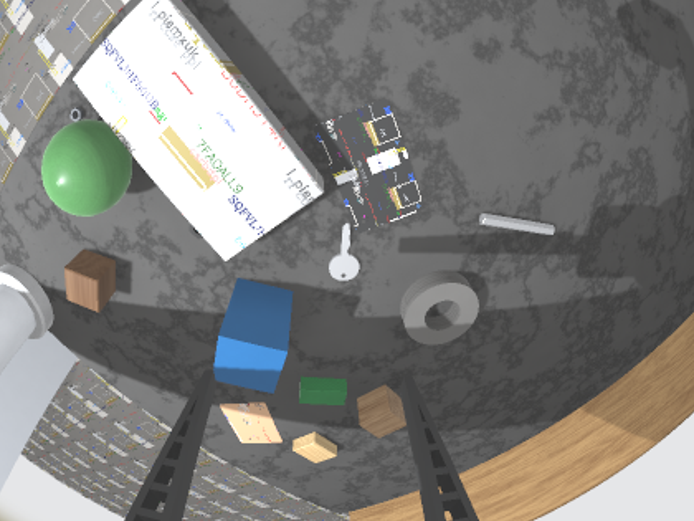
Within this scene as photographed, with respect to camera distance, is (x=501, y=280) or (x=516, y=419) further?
(x=516, y=419)

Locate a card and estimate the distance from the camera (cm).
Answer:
(370, 166), 23.9 cm

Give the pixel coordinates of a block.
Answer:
(253,336)

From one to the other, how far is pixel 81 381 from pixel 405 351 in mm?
2162

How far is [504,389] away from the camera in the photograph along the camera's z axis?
1.261 ft

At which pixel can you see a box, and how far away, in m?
(197, 124), 0.184 m

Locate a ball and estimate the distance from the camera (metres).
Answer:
[86,167], 0.162 metres

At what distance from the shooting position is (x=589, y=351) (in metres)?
0.374

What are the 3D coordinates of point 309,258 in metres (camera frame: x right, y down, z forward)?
(-0.029, -0.001, 0.272)

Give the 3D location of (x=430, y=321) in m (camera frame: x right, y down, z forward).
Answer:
(0.074, 0.054, 0.305)

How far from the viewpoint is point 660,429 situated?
0.355 meters

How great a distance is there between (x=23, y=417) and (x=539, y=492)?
1866mm

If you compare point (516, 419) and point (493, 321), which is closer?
point (493, 321)

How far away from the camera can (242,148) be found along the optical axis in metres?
0.194

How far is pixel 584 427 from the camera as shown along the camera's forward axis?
1.492 ft

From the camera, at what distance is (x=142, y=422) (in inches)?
70.93

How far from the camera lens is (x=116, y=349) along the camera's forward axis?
310 millimetres

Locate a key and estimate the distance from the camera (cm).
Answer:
(344, 260), 27.2 cm

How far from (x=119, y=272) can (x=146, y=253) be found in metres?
0.038

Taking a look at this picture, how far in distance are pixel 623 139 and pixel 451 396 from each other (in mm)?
320

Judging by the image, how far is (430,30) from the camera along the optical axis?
0.195 meters
